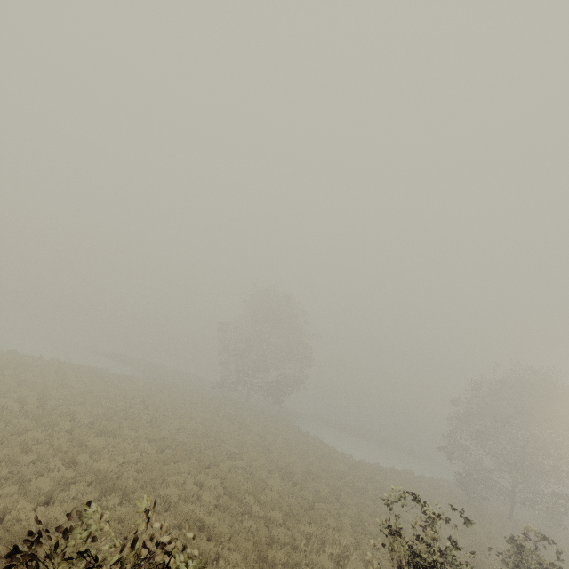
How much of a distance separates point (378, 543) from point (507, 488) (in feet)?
113

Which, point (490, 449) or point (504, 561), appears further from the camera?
point (490, 449)

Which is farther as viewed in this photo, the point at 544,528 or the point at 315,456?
the point at 544,528

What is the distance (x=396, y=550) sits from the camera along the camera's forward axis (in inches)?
228

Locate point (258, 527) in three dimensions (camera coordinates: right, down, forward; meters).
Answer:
(-0.92, 8.52, 9.97)

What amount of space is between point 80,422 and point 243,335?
3204cm

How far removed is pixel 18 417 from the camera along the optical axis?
12.3 metres

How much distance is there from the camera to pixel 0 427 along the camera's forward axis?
1113 cm

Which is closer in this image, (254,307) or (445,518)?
(445,518)

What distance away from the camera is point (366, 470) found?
84.5 feet

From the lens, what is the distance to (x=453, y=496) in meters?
28.7

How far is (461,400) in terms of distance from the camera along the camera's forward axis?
1305 inches

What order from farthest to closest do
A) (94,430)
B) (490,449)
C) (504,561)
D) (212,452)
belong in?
(490,449) > (212,452) > (94,430) > (504,561)

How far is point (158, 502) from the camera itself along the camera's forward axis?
9.73 meters

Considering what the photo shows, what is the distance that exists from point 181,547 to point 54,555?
62.6 inches

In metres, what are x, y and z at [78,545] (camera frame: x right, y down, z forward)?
(-2.71, 3.44, 3.75)

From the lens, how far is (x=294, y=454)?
2175 cm

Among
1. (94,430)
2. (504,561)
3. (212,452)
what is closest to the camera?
(504,561)
